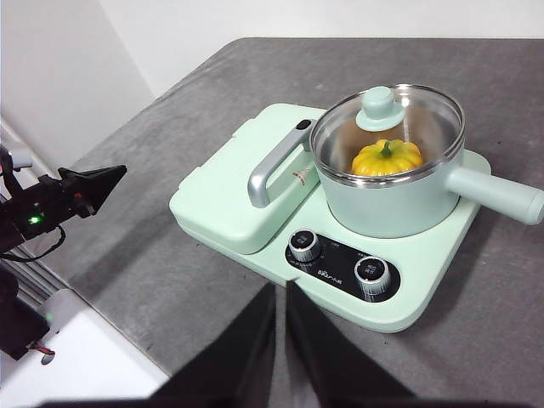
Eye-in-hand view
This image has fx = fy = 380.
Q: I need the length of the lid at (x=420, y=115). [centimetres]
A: 15.3 cm
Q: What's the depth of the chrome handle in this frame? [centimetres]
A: 47.6 cm
